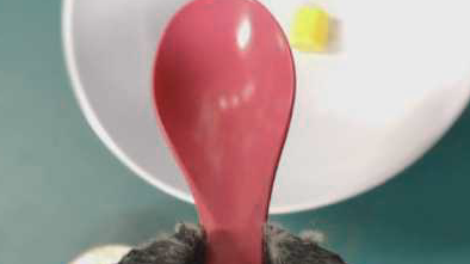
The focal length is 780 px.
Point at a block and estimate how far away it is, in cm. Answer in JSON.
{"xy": [309, 28], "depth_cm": 29.9}
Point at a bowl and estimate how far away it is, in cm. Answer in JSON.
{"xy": [408, 97], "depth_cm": 28.4}
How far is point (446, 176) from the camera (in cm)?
30.5
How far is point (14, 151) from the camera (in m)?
0.349
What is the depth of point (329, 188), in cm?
25.7
